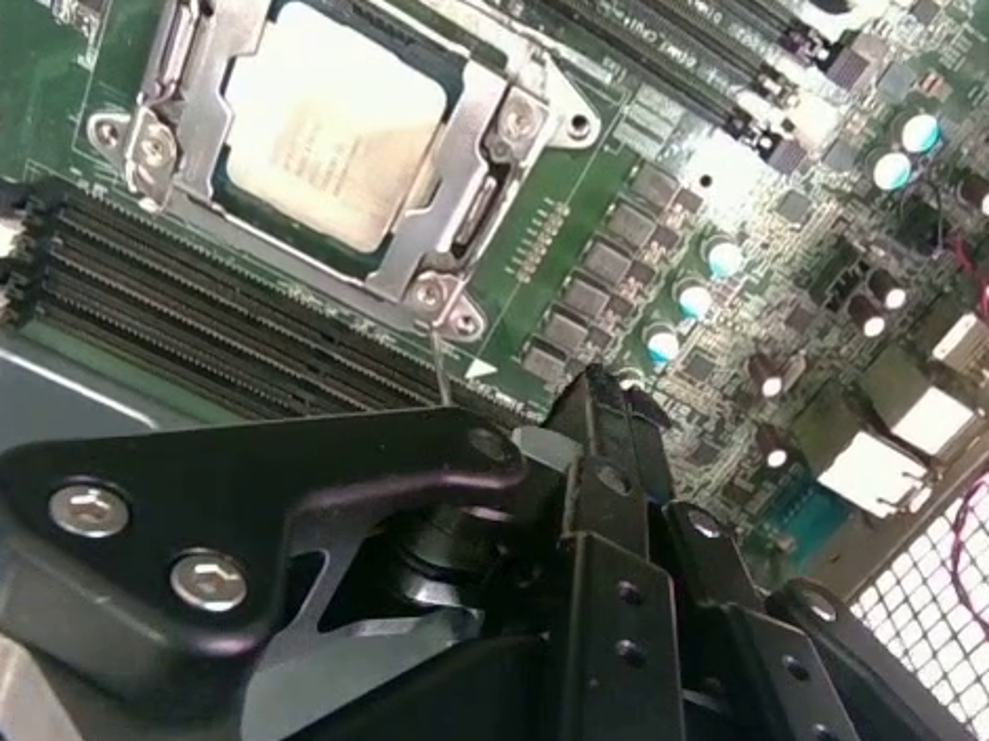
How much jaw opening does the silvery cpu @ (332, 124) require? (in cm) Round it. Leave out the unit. 5
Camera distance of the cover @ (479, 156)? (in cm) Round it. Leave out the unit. 19
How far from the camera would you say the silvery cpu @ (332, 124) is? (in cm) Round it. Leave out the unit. 18
